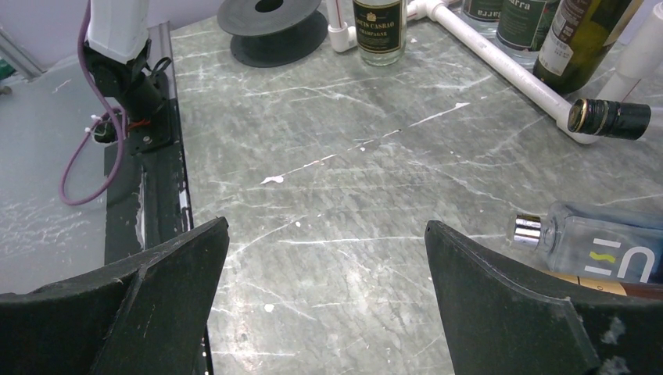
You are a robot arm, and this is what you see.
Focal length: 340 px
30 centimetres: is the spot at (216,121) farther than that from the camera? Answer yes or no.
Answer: yes
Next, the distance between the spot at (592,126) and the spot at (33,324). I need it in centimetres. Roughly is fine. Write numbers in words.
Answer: thirty-five centimetres
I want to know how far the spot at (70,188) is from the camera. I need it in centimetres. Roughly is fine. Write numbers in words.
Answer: fifty-three centimetres
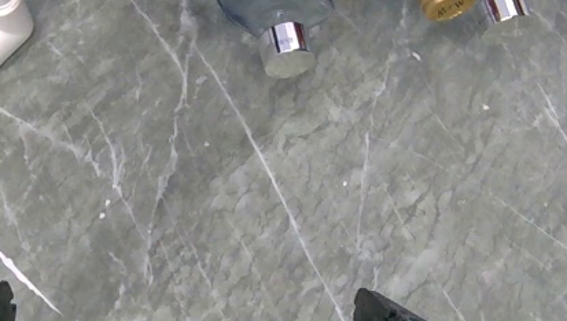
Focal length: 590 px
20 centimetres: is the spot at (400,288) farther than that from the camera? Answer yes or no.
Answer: yes
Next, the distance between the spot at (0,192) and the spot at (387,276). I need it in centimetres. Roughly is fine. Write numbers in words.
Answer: twenty-nine centimetres
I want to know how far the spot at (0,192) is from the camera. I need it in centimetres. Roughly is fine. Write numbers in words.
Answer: forty-one centimetres
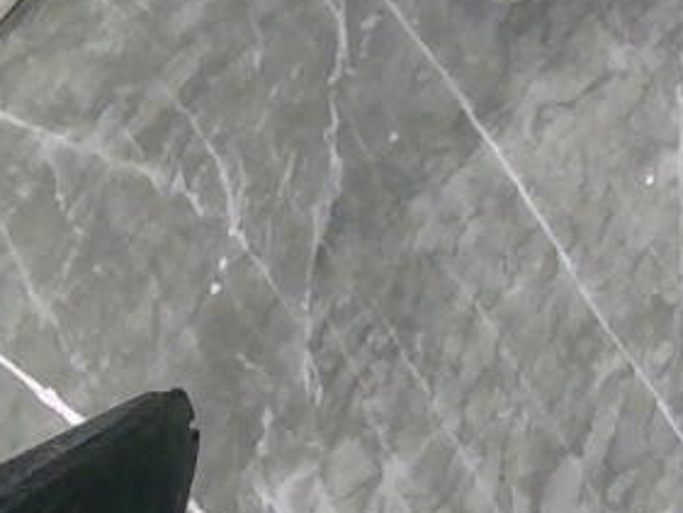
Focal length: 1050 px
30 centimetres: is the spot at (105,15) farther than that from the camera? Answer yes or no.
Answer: yes
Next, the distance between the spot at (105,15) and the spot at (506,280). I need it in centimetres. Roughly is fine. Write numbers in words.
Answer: twenty centimetres
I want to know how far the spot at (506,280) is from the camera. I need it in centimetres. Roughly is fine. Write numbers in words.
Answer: forty-one centimetres
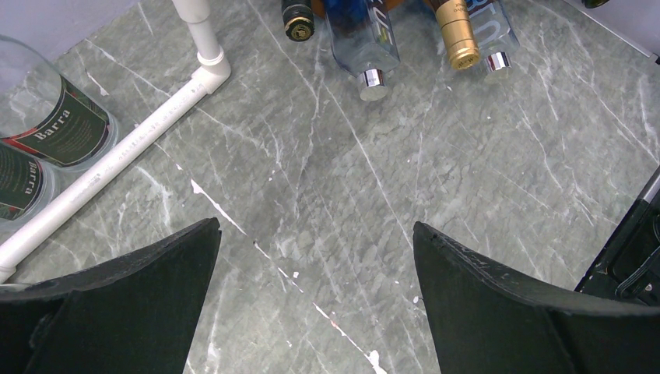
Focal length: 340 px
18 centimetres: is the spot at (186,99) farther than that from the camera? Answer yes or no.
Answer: yes
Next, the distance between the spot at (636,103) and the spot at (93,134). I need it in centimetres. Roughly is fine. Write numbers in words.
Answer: seventy-two centimetres
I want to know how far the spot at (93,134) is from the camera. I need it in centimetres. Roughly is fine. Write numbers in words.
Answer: thirty-eight centimetres
